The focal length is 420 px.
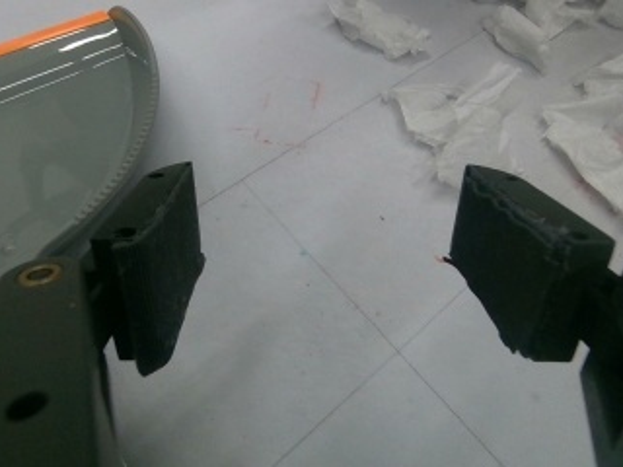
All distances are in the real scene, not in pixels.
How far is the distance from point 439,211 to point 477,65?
9.5cm

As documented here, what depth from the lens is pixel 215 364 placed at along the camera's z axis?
0.143 m

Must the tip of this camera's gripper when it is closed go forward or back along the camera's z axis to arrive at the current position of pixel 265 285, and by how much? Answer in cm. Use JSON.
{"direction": "forward", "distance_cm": 5.1}

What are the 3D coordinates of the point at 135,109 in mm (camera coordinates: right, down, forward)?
(-78, -55, 184)

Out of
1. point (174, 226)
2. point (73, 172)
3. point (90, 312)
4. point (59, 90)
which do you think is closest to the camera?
point (90, 312)

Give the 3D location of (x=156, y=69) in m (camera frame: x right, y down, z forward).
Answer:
(-0.062, -0.066, 0.167)

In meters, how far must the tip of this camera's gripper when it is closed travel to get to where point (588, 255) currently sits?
0.058

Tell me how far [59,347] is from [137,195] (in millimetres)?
40

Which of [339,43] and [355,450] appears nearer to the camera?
[355,450]

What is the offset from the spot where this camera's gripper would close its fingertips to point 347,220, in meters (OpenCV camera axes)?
(0.012, -0.001, 0.066)

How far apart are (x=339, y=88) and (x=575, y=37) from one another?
0.139m

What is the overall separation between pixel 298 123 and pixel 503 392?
0.138m

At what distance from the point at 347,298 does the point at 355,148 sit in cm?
7.1

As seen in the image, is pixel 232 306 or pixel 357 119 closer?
pixel 232 306

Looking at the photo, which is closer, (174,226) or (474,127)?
(174,226)

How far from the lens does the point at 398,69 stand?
8.58 inches

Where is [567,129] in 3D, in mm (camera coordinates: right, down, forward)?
(121, -49, 201)

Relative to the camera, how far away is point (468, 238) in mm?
103

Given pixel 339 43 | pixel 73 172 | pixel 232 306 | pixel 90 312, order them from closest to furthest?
pixel 90 312
pixel 232 306
pixel 73 172
pixel 339 43

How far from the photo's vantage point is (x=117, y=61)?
0.678 feet

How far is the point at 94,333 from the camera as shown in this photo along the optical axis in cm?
6.7

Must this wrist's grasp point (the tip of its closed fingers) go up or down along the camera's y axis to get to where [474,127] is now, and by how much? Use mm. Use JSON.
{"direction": "up", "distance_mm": 43}

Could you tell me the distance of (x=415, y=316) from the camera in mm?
156

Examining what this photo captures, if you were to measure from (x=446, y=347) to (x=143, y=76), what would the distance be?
169mm

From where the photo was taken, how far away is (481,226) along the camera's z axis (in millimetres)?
98

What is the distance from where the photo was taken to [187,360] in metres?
0.143

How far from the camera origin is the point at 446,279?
0.164m
